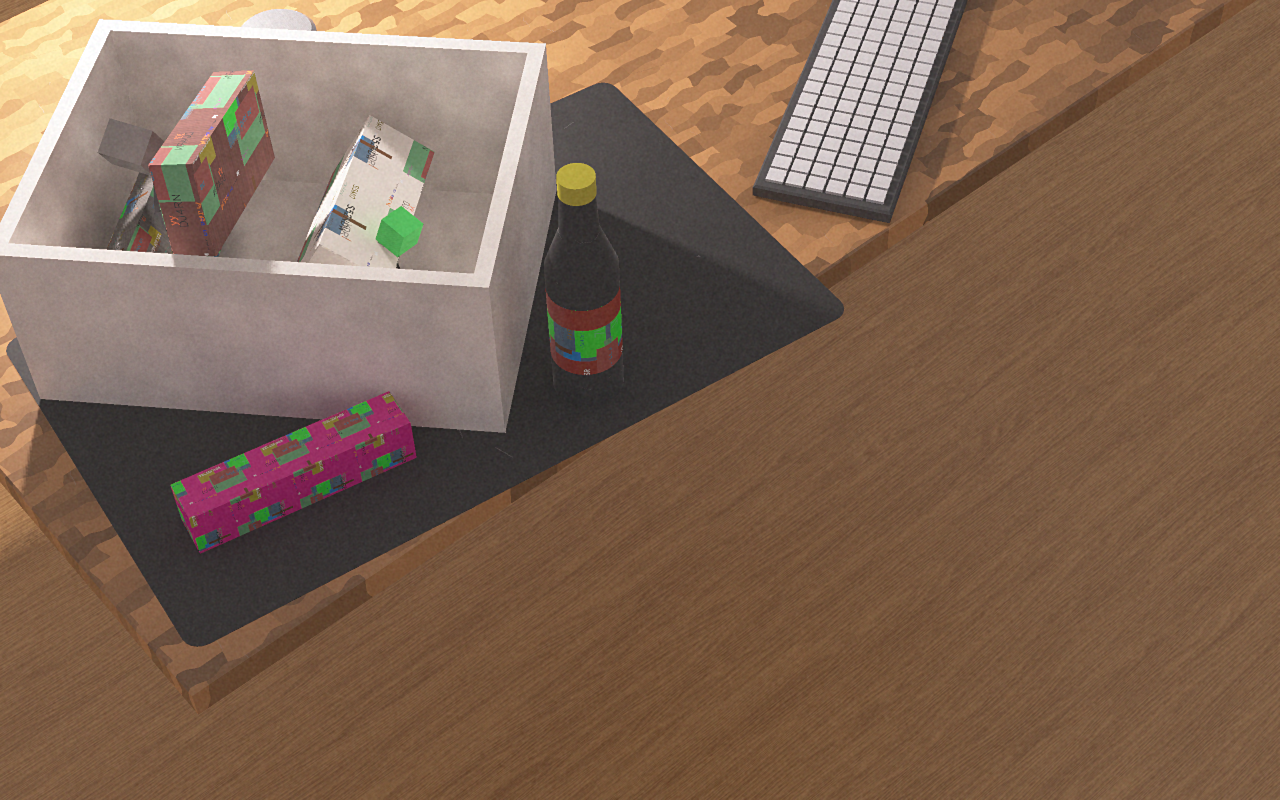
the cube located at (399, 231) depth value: 1.56 m.
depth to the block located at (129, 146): 1.62 m.
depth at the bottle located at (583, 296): 1.51 m.
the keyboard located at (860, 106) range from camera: 1.83 m.
